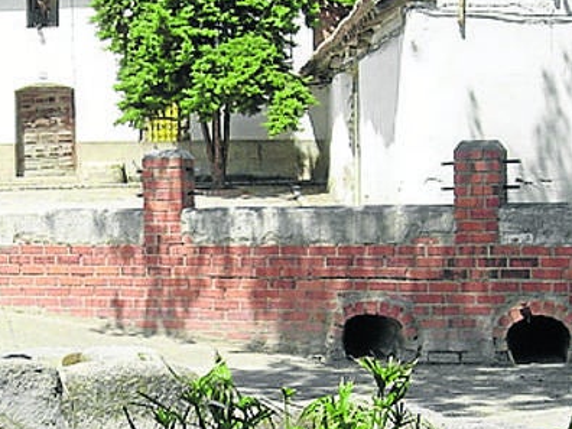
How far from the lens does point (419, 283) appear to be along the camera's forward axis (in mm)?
12088

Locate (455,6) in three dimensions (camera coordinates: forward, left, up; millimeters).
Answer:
(19576, -2236, 2756)

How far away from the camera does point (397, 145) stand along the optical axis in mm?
20698

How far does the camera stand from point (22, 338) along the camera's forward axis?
1232 cm

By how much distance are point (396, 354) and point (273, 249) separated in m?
1.39

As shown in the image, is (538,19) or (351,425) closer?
(351,425)

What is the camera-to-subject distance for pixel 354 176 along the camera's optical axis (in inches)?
989

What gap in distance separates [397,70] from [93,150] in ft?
48.3

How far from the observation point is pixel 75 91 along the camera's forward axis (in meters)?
33.9

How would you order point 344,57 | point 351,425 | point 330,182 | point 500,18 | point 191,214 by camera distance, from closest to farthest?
point 351,425
point 191,214
point 500,18
point 344,57
point 330,182

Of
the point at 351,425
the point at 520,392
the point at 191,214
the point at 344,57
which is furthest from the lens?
the point at 344,57

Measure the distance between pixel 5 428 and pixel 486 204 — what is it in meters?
5.60

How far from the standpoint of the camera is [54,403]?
7.55 meters

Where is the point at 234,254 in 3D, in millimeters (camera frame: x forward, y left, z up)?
(12694, 452, -357)

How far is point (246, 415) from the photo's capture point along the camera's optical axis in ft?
15.9

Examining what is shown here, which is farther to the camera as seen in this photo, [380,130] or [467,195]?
[380,130]

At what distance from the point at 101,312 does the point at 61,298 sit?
0.41 metres

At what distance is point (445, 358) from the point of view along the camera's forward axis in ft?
39.5

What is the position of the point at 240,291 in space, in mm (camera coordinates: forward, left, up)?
(12644, 400, -673)

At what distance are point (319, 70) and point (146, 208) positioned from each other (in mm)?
15775

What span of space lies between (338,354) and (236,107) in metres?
16.9

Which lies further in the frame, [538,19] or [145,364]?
[538,19]

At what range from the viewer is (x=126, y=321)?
1305 centimetres
